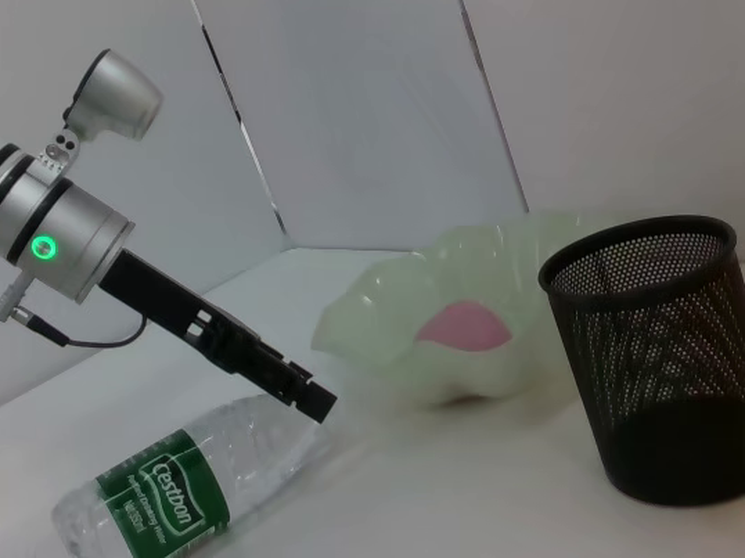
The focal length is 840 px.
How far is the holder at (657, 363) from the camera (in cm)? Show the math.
Real size ~ 12.9 cm
Opposite edges: (630, 223), (684, 506)
Size in pixels = sqrt((684 - 630)**2 + (506 - 223)**2) = 288 px
Distance from the camera = focal length * real size / size in pixels = 840 * 12.9 / 288 = 37.6 cm
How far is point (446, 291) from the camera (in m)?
0.64
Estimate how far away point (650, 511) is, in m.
0.37
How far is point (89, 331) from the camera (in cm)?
92.2
